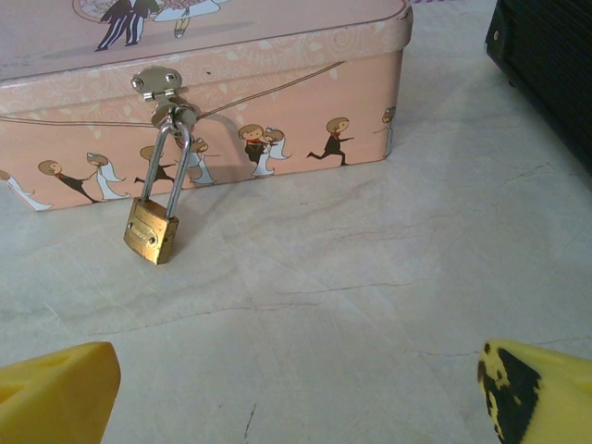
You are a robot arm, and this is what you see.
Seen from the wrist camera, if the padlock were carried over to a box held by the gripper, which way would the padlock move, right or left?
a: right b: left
a
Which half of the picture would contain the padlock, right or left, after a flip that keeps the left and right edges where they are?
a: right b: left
b
